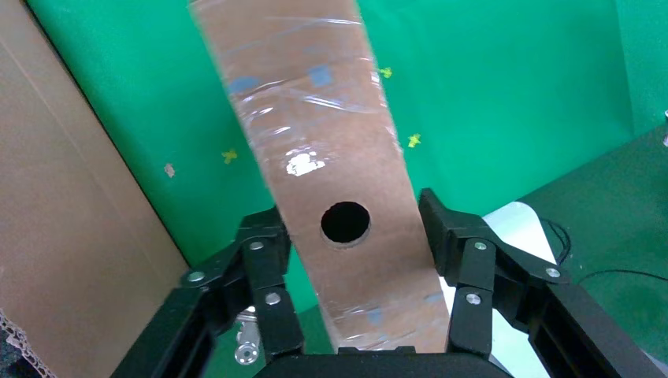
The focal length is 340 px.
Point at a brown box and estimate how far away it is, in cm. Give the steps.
Location: (288, 45)
Endpoints: (273, 195), (397, 142)
Apparent size = sqrt((397 - 273)^2 + (195 - 142)^2) = 135 px
Real size ≈ 5.0 cm
Distance from the camera = focal length * real size / apparent size = 340 * 5.0 / 135 = 12.6 cm
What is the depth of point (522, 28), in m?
0.383
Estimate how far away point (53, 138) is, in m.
0.239
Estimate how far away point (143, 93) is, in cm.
31.3
